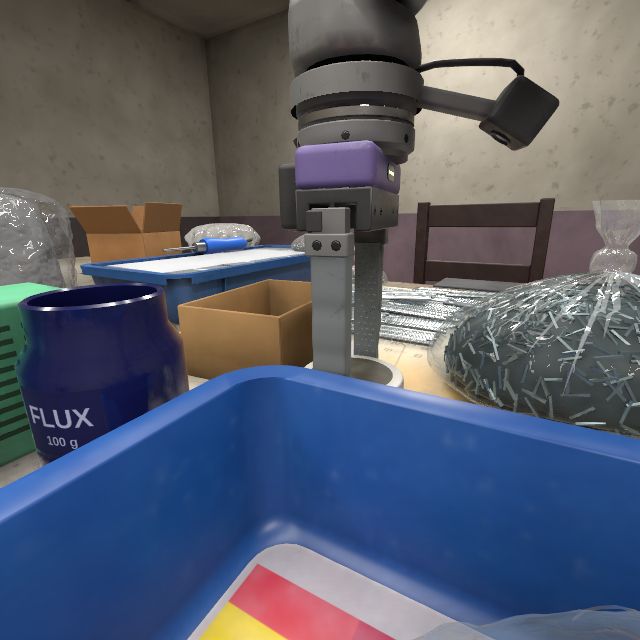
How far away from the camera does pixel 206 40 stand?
383.1 centimetres

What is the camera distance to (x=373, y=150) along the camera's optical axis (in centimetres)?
16.1

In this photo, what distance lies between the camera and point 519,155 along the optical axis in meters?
2.647

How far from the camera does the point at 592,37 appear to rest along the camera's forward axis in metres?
2.301

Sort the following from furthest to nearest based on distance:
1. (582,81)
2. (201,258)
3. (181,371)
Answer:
1. (582,81)
2. (201,258)
3. (181,371)

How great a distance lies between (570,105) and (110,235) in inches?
117.94

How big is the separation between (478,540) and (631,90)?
324.3 centimetres

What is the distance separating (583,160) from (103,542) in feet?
10.565

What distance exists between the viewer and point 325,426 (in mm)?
134

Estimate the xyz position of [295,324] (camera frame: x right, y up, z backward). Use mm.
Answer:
(-18, -3, -271)

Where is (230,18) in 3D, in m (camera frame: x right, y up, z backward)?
(-0.849, 2.859, -3.433)

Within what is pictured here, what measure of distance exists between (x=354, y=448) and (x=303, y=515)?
4.0cm

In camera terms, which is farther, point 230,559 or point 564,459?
point 230,559

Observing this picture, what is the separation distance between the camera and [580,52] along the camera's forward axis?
234.6cm

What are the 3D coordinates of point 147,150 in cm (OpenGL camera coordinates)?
(-165.4, 162.5, -347.0)

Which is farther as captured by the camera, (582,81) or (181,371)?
(582,81)

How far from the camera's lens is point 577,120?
2.434 meters

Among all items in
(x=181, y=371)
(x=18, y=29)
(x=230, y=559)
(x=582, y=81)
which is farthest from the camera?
(x=18, y=29)

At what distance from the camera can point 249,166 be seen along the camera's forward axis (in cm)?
393.0

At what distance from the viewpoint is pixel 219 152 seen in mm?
4101

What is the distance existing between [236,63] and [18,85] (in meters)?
1.959

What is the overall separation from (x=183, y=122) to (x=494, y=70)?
2922mm

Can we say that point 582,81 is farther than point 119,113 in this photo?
No
